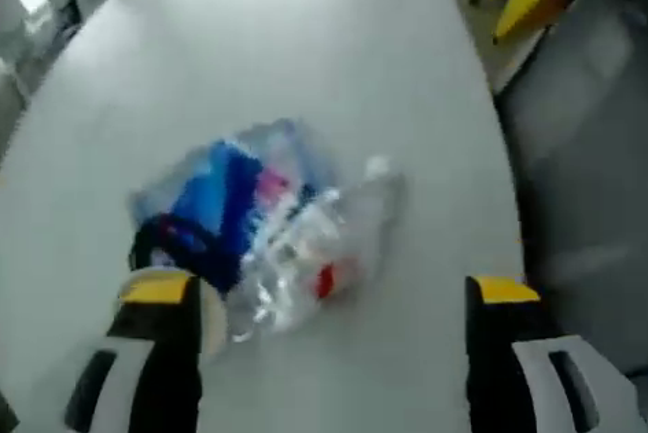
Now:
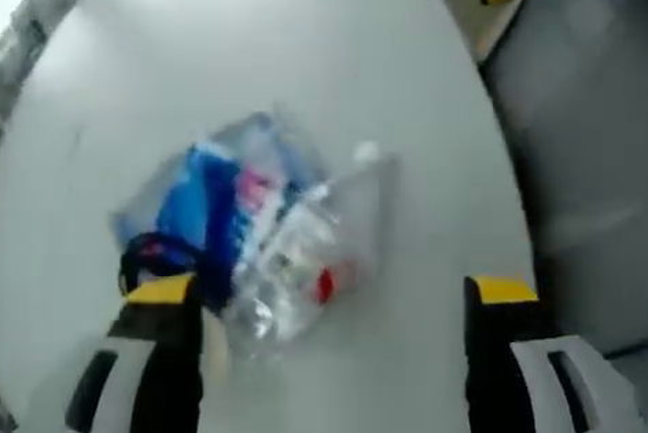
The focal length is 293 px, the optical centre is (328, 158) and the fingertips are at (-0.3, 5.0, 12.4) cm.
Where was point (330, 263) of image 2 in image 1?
[332, 258]
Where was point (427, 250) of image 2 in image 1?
[425, 260]
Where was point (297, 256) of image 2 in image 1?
[303, 249]
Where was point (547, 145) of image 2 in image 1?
[555, 179]
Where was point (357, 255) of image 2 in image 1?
[358, 252]
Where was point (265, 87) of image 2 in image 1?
[290, 96]
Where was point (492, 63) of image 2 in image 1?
[508, 95]
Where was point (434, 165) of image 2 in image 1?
[440, 183]
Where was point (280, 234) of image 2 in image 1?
[290, 230]
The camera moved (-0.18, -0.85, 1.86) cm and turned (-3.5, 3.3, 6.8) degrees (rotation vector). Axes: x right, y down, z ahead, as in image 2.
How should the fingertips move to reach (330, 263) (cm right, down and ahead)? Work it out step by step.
In image 1: (332, 258)
Lens distortion: small
Without the rotation = (332, 258) rotated by (3.5, -3.3, -6.8) degrees = (326, 238)
Shift in y = 238 - 263 = -25 px
Pixels from centre = 238 - 158 = 80 px
Depth = (focal length · move down - pixels from centre · move ahead) / shift = (293 · (-0.85) - 80 · 1.86) / (-25) = (-249.05 - 148.8) / (-25) = -397.85 / (-25) = 15.9 cm
Right of the camera ≈ 0.1 cm
Down from the camera ≈ 6.0 cm
Offset = (right, down, depth) - fingertips = (0.1, 6.0, 15.9) - (-0.3, 5.0, 12.4) = (0.4, 1.0, 3.5) cm
Would the fingertips close on that exact spot? no
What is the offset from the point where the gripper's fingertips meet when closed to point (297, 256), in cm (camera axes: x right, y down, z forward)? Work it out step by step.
In image 1: (303, 249)
Lens distortion: small
Without the rotation = (303, 249) rotated by (3.5, -3.3, -6.8) degrees = (296, 233)
Shift in y = 233 - 256 = -23 px
Pixels from centre = 233 - 158 = 75 px
Depth = (focal length · move down - pixels from centre · move ahead) / shift = (293 · (-0.85) - 75 · 1.86) / (-23) = (-249.05 - 139.5) / (-23) = -388.55 / (-23) = 16.9 cm
Right of the camera ≈ -1.9 cm
Down from the camera ≈ 5.9 cm
Offset = (right, down, depth) - fingertips = (-1.9, 5.9, 16.9) - (-0.3, 5.0, 12.4) = (-1.6, 0.9, 4.5) cm
Would the fingertips close on that exact spot? no
